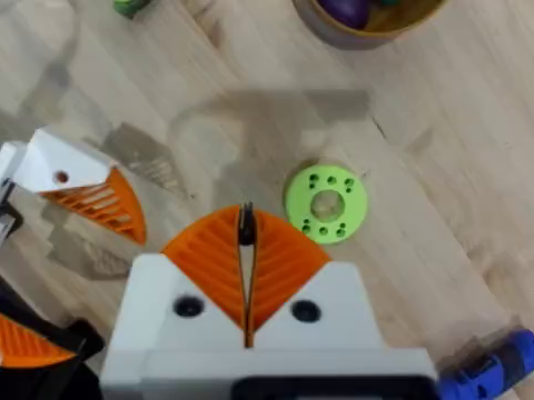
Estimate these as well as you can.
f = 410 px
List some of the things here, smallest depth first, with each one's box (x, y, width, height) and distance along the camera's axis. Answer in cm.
wooden bowl: [294, 0, 152, 49]; 38.9 cm
green object: [285, 164, 83, 80]; 44.8 cm

